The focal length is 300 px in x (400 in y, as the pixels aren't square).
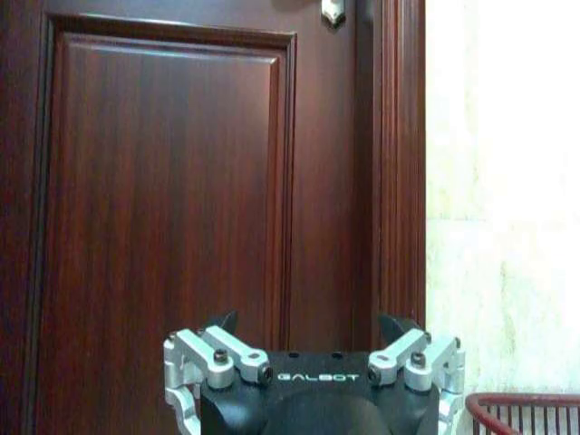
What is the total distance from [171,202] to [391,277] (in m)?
0.389

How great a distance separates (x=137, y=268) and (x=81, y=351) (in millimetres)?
143

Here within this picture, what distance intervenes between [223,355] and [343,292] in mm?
431

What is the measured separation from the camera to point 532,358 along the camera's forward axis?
0.460 meters

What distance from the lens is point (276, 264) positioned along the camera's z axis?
544 millimetres

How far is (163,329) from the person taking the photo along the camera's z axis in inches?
20.70

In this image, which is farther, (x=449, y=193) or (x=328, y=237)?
(x=328, y=237)

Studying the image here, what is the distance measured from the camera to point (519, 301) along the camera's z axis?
464 millimetres

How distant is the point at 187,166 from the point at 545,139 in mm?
613

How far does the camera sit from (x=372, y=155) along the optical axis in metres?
0.466

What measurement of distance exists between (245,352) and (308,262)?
1.352 ft

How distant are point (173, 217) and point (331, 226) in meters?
0.289

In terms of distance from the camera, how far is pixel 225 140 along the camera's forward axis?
545 millimetres

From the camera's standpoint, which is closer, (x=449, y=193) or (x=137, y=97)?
(x=449, y=193)

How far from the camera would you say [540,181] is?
1.566ft

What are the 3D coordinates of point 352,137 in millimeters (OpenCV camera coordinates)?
(110, -120, 558)

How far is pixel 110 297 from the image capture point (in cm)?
52.0

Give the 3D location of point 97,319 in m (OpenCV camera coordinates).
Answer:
(-0.347, 0.130, 0.517)

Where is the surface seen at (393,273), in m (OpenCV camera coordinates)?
(0.149, 0.058, 0.439)

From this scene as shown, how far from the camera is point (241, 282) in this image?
0.539 meters

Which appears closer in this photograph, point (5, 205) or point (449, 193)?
point (449, 193)
